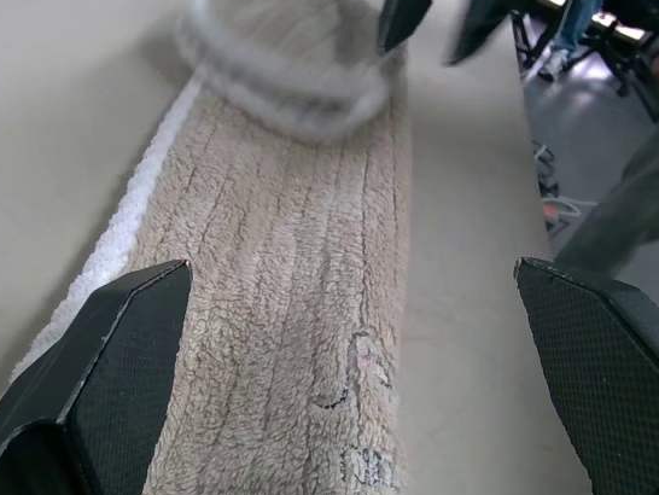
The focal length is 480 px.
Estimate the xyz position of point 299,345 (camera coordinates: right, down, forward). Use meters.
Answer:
(-0.009, 0.031, 0.147)

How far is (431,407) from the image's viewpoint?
0.16 m

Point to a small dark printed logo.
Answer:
(374,469)

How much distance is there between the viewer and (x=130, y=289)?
7.5 centimetres

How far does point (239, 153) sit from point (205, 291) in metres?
0.07

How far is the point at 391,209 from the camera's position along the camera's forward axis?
213 millimetres

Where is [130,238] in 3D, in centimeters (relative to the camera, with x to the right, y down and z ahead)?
(-6.4, -0.3, 15.0)

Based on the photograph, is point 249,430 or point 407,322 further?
point 407,322

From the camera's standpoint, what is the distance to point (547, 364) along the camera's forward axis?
0.09 m

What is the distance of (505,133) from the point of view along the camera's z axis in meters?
0.31

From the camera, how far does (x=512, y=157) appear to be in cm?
28.8

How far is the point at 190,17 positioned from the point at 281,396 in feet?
0.60

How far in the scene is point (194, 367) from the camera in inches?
5.08

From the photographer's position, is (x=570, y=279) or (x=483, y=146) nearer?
(x=570, y=279)

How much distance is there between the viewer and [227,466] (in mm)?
116

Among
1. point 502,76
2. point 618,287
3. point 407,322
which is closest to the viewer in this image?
point 618,287

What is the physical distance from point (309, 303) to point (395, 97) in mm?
167

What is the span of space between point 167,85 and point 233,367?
148 mm
